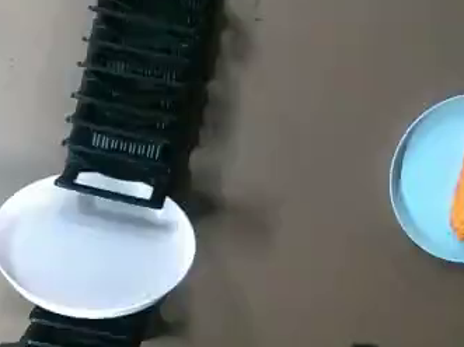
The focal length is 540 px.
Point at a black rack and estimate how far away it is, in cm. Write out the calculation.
Location: (147, 65)
Endpoints: (83, 71), (205, 89)
Span in pixels = sqrt((205 - 83)^2 + (89 - 71)^2) = 123 px
Real span: about 12.7 cm
Distance from the camera = focal length * real span / span in pixels = 540 * 12.7 / 123 = 55.8 cm
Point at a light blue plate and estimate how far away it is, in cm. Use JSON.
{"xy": [428, 157], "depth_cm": 59.2}
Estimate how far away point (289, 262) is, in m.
0.605
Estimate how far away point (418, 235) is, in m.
0.597
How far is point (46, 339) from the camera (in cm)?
54.0
